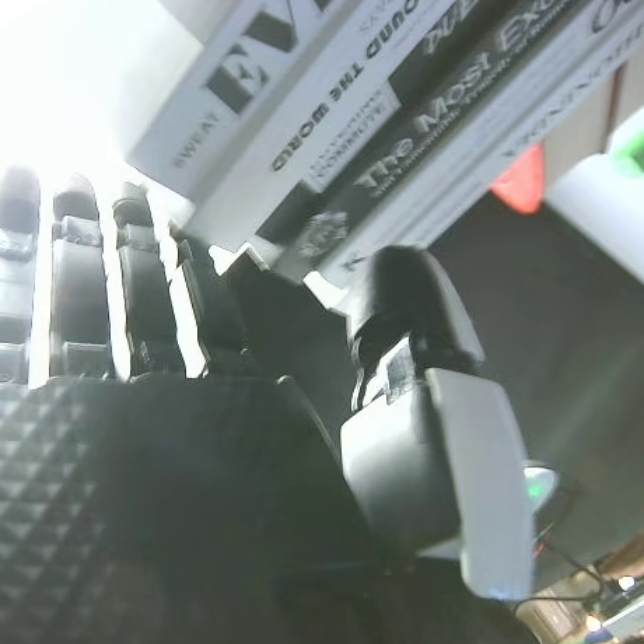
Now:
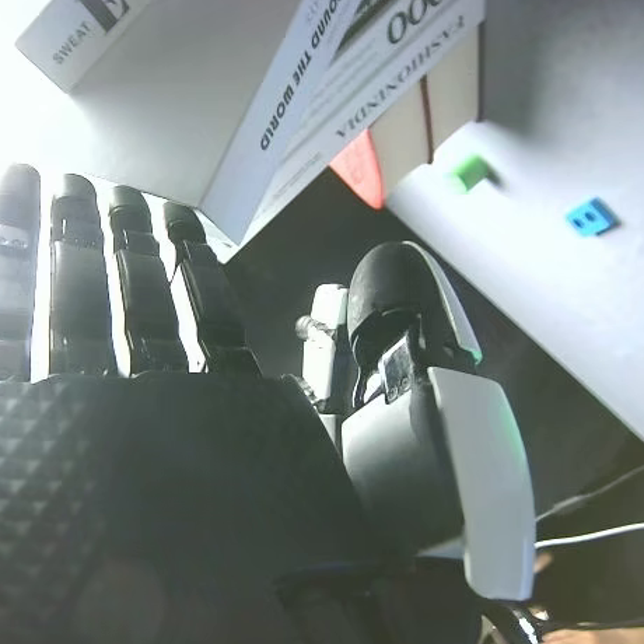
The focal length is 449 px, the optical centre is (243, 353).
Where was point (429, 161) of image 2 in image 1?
[601, 150]
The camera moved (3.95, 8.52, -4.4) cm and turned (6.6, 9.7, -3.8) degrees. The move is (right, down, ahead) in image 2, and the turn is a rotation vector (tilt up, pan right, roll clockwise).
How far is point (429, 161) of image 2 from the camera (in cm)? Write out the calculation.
In image 1: (601, 150)
Lens distortion: too large to triangulate
Estimated depth ≈ 41.1 cm
